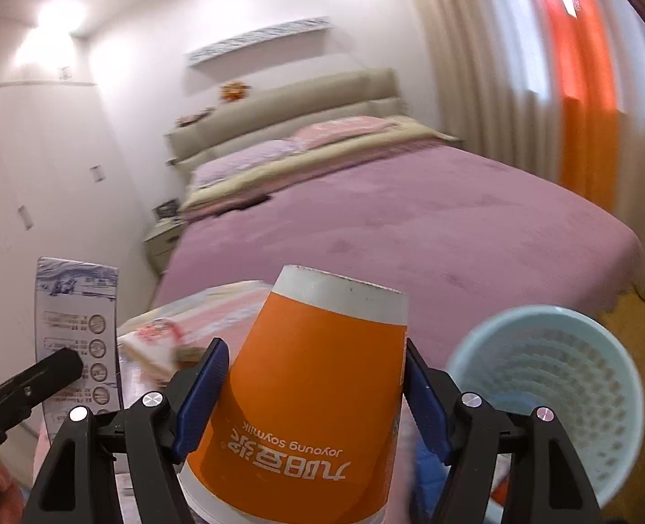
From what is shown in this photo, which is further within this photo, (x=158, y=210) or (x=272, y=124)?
(x=158, y=210)

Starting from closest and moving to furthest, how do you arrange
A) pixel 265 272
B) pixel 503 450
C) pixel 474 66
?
1. pixel 503 450
2. pixel 265 272
3. pixel 474 66

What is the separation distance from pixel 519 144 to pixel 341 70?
1536mm

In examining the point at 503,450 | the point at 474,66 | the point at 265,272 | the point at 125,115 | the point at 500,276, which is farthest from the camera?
the point at 125,115

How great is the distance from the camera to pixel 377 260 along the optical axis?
75.9 centimetres

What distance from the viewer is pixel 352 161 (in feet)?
5.191

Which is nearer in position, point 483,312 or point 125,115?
point 483,312

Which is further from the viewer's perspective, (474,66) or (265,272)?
(474,66)

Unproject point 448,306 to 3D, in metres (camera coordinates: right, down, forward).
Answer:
(0.272, 0.092, 0.555)

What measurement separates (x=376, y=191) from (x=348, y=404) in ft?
3.872

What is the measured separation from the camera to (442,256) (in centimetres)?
69.8

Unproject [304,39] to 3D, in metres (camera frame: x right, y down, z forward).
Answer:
(-0.135, -1.860, 1.784)

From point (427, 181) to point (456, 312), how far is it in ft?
2.631

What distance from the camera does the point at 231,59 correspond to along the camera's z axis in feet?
5.701

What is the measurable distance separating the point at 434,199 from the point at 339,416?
104.5 centimetres

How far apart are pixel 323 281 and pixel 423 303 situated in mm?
539

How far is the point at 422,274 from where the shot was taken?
66.2 centimetres

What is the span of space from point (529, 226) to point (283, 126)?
1.797 meters

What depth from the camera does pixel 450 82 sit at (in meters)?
1.883

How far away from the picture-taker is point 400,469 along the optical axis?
0.595ft

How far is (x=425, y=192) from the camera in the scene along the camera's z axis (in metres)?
1.062

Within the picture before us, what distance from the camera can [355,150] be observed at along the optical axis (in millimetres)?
1580

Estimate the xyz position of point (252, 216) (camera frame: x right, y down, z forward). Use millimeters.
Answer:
(-334, -222, 1314)
